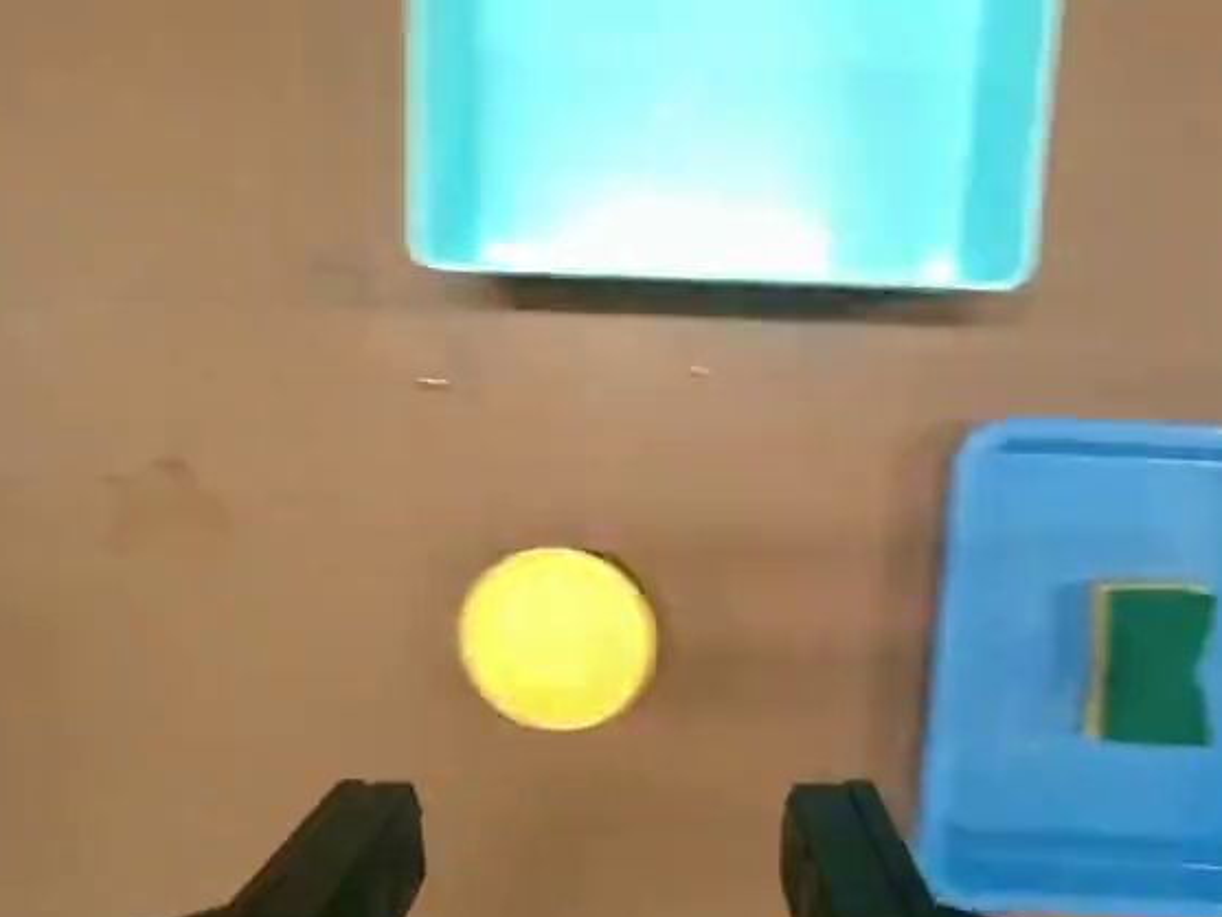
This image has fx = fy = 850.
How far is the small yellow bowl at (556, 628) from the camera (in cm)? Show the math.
Physical span ≈ 12.6 cm
Edge pixels: (459, 639), (654, 639)
Apparent span = 654 − 459 = 195 px
Distance = focal length × physical span / apparent span = 850 × 12.6 / 195 = 54.9 cm
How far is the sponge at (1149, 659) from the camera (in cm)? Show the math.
Physical span ≈ 10.6 cm
Edge pixels: (1146, 742), (1152, 582)
Apparent span = √((1152 − 1146)² + (742 − 582)²) = 160 px
Distance = focal length × physical span / apparent span = 850 × 10.6 / 160 = 56.3 cm
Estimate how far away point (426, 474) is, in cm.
56.4
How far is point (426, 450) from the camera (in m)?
0.561
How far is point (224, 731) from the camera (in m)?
0.601
